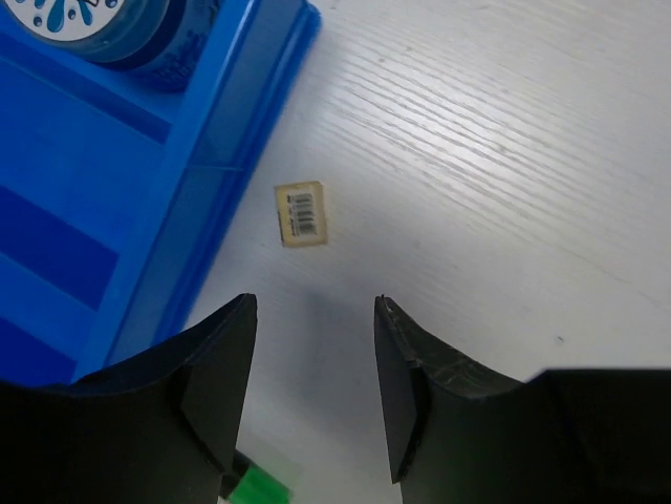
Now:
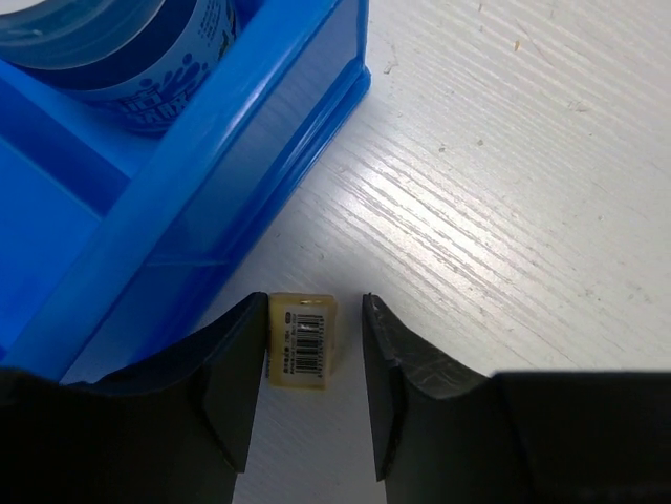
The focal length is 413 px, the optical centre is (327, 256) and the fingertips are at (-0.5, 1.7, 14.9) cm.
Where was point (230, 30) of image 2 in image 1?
[214, 4]
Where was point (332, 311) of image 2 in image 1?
[319, 191]
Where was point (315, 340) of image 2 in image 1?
[309, 211]
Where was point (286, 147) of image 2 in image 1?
[267, 80]
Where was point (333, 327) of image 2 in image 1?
[321, 201]
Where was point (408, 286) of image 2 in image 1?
[371, 165]
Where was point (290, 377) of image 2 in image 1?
[296, 238]
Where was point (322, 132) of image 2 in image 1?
[292, 62]
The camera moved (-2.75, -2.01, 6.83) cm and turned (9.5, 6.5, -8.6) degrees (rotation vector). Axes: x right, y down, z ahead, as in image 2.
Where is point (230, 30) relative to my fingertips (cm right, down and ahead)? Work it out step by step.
Match in image 1: (214, 4)
Lens distortion: small, but there's too little parallax to triangulate reliably
Depth ≈ 13.3 cm
Right of the camera = (x − centre x) × depth ÷ focal length = (230 − 327) × 13.3 ÷ 413 = -3.1 cm
Down from the camera = (y − centre y) × depth ÷ focal length = (30 − 256) × 13.3 ÷ 413 = -7.3 cm
From the fingertips = (right, down, depth) − fingertips = (-3.1, -7.3, 13.3) − (-0.5, 1.7, 14.9) = (-2.6, -9.0, -1.6) cm
Is that point where the fingertips would close? no
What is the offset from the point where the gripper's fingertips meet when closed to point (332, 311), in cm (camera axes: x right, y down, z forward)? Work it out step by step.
Match in image 1: (319, 191)
Lens distortion: small
With the camera's turn undone = (319, 191) rotated by (-9.5, -6.5, 8.6) degrees = (277, 256)
Disparity in x = 277 − 332 = -55 px
Pixels from centre = 277 − 327 = -50 px
Depth = (focal length × move right − pixels from centre × move ahead) ÷ disparity = (413 × (-2.75) − (-50) × 6.83) ÷ (-55) = (-1135.75 − (-341.5)) ÷ (-55) = -794.25 ÷ (-55) = 14.4 cm
Right of the camera = (x − centre x) × depth ÷ focal length = (332 − 327) × 14.4 ÷ 413 = 0.2 cm
Down from the camera = (y − centre y) × depth ÷ focal length = (311 − 256) × 14.4 ÷ 413 = 1.9 cm
From the fingertips = (right, down, depth) − fingertips = (0.2, 1.9, 14.4) − (-0.5, 1.7, 14.9) = (0.7, 0.2, -0.5) cm
Is that point where the fingertips would close? yes
